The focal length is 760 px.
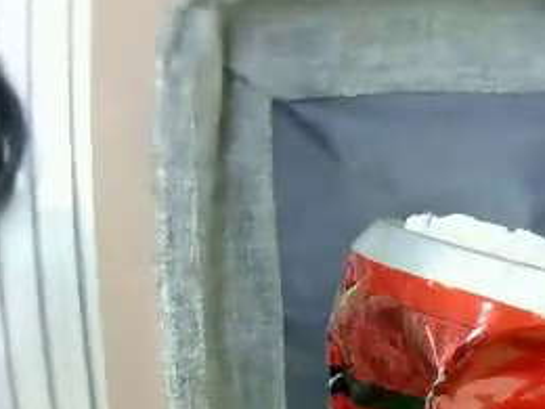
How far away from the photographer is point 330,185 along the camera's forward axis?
12.29 inches

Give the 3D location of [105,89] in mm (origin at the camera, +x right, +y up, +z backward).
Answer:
(-76, 52, -335)

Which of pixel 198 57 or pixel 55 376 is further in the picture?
pixel 55 376

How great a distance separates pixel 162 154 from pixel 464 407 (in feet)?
0.502

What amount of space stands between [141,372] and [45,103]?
0.696ft

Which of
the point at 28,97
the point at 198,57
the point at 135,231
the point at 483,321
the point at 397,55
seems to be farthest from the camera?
the point at 28,97

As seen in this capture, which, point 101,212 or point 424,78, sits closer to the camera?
point 424,78

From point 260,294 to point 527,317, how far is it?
0.207 metres

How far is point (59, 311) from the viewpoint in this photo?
484 mm

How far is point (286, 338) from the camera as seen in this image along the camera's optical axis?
31.8cm

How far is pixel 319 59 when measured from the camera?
0.990ft

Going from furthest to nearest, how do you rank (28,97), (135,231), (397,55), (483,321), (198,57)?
(28,97), (135,231), (397,55), (198,57), (483,321)

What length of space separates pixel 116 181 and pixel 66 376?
0.677 ft

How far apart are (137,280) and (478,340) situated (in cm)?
24.3

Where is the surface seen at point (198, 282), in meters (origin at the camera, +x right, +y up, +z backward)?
(-0.025, -0.025, -0.254)

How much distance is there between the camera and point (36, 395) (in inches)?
19.35

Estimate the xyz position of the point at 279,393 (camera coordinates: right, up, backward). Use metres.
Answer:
(0.002, -0.081, -0.320)

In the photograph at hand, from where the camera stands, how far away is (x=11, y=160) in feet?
1.546

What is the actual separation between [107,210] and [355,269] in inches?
8.88

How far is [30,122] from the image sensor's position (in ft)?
1.561

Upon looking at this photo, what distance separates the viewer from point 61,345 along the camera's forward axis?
486 mm

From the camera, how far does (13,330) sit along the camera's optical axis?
19.20 inches
